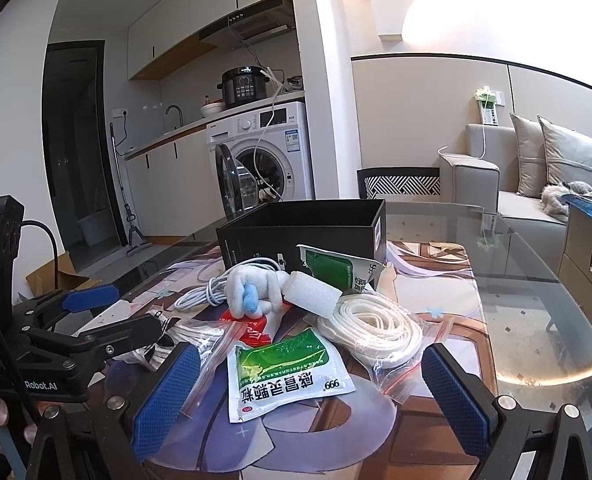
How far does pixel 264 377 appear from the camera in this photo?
0.162 metres

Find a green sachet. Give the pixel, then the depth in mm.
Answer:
[285,375], 162 mm

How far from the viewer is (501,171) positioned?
1180mm

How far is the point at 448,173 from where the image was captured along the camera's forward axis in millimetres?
974

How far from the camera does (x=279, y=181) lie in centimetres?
137.6

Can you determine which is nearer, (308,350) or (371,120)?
(308,350)

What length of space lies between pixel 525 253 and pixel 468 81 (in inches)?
60.38

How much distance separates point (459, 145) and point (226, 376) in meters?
1.744

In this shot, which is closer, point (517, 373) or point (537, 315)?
point (517, 373)

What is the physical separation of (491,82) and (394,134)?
2.571ft

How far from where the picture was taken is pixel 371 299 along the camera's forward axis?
21.5cm

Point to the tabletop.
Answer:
(561, 340)

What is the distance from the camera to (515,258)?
0.930ft

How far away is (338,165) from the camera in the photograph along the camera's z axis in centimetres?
127.4

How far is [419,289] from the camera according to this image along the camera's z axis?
25.6 centimetres

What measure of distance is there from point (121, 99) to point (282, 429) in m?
2.789

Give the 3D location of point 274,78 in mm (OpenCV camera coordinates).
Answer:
(-140, -976, 1407)

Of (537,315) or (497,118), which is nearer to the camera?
(537,315)

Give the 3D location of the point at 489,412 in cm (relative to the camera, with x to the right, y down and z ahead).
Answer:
(5.5, 4.7, 4.9)
